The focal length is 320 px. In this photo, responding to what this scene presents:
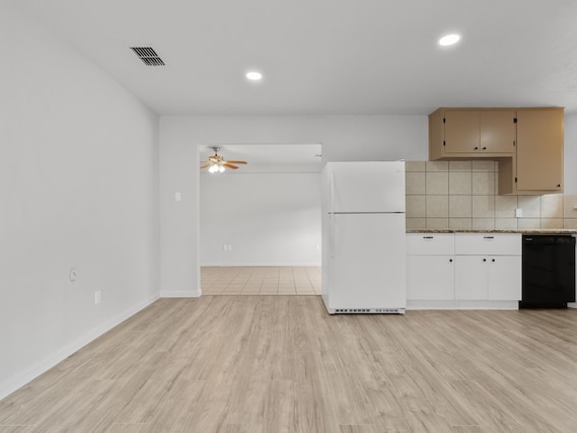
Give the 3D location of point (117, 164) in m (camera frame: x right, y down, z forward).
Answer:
(-1.69, -0.51, 3.30)

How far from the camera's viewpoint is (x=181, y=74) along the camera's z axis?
10.1 ft

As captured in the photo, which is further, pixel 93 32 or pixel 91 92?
pixel 91 92

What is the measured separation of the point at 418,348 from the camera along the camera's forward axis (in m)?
2.56

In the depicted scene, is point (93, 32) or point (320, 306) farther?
point (320, 306)

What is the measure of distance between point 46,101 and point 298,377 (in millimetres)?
2543

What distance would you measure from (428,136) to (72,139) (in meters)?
3.92

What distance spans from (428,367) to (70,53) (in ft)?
11.6

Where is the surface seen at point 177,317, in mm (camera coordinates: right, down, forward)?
(-1151, 1062, 3452)

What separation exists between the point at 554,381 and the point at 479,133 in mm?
2841

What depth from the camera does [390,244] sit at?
3.45 meters

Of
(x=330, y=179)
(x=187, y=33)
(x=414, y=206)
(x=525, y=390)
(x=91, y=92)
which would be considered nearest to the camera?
(x=525, y=390)

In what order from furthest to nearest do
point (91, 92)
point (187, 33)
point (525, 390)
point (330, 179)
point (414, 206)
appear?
1. point (414, 206)
2. point (330, 179)
3. point (91, 92)
4. point (187, 33)
5. point (525, 390)

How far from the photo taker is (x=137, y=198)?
3718mm

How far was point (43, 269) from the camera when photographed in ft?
7.48

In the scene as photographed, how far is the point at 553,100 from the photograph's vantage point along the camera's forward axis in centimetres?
361

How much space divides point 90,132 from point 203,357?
82.8 inches

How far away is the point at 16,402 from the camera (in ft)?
6.24

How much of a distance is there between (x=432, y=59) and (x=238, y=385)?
2916 millimetres

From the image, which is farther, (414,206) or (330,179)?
(414,206)

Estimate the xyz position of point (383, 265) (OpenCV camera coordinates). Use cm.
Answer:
(103, 52, 346)

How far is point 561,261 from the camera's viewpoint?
354 cm

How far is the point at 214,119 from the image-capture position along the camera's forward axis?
434cm
